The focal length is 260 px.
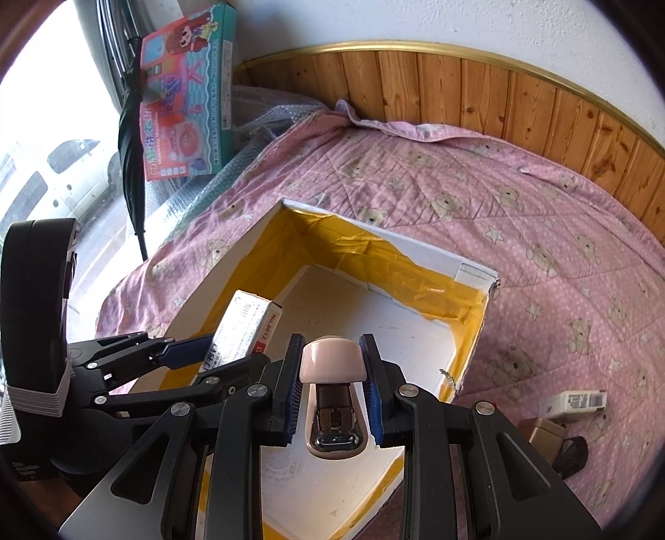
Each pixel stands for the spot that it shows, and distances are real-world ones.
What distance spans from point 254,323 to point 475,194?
0.391 meters

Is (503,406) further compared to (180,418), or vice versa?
(503,406)

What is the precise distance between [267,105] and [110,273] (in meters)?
0.579

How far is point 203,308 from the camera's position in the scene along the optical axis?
23.4 centimetres

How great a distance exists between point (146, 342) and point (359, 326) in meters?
0.224

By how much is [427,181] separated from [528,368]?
0.327 meters

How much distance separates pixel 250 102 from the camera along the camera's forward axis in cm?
53.1

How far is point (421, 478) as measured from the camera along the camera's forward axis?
43mm

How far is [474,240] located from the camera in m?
0.321

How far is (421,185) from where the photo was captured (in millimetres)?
391

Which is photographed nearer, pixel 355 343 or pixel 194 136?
pixel 355 343

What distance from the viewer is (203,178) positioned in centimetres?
58.2

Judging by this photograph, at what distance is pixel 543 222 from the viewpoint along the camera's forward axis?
30.8cm

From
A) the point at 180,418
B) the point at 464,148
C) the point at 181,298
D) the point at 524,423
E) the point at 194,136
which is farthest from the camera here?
the point at 194,136

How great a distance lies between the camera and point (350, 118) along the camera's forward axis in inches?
20.53

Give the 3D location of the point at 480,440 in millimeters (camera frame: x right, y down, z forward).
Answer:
(43, 47, 52)

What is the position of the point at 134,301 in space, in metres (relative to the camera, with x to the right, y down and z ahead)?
(-0.361, 0.048, 0.374)

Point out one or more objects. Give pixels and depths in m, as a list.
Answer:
- quilt (499, 200): 0.346 m
- pink stapler (335, 399): 0.089 m
